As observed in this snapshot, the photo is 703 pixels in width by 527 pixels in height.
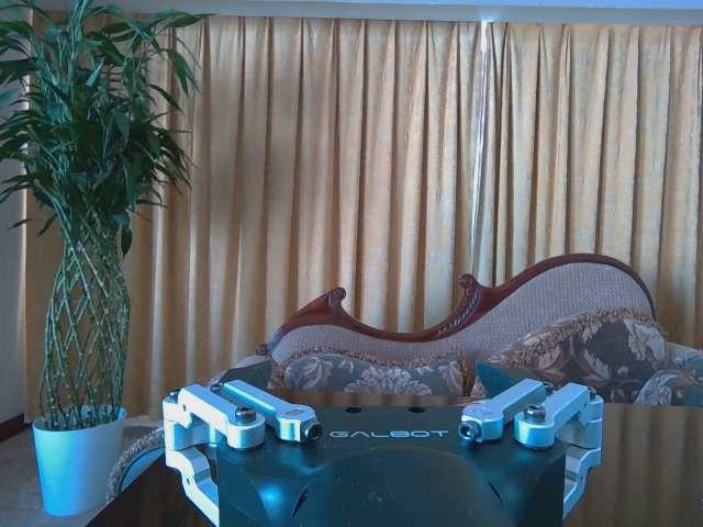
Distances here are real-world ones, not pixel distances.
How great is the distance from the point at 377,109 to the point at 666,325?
1983 millimetres

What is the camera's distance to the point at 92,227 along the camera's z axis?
1717mm

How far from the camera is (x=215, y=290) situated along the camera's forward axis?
7.919ft

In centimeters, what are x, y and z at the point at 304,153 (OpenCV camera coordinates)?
(-26.7, -63.9, 238.8)

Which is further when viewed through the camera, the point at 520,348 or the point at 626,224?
the point at 626,224

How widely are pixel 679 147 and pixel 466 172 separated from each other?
119.5cm

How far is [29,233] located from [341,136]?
1.800 metres

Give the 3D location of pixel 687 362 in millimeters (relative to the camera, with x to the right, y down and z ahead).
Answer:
(1172, 331, 1508)

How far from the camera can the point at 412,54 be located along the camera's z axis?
2.363m

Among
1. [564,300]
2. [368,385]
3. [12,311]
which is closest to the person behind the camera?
[368,385]

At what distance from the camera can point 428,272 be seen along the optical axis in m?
2.381

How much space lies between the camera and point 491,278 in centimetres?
236.5

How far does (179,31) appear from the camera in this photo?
2.355m

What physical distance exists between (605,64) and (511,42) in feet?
1.757

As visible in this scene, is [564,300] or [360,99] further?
[360,99]

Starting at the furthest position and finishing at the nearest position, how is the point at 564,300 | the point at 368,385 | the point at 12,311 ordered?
1. the point at 12,311
2. the point at 564,300
3. the point at 368,385

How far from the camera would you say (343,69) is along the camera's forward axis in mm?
2370

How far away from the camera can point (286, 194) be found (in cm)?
239.7

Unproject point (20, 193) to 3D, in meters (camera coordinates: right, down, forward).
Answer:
(-1.810, -0.409, 2.333)

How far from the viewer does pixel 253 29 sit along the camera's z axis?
7.774 ft

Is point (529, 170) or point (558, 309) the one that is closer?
point (558, 309)

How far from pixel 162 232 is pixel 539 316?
196.7 cm

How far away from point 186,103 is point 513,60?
5.965ft
